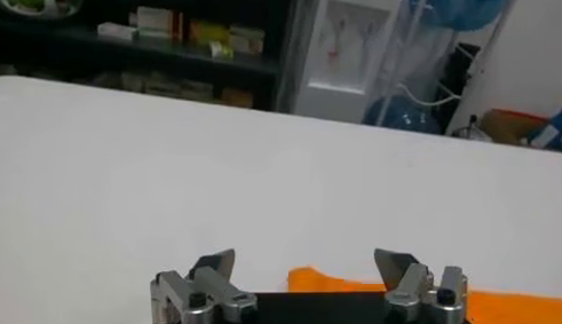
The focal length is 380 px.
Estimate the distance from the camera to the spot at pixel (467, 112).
2.03 metres
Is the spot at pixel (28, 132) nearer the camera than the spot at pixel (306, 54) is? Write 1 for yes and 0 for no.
1
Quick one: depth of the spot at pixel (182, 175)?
0.34 metres
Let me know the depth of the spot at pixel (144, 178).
0.33 metres
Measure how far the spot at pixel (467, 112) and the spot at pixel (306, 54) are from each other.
1.11 metres
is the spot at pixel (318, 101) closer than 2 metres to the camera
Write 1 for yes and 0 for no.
1
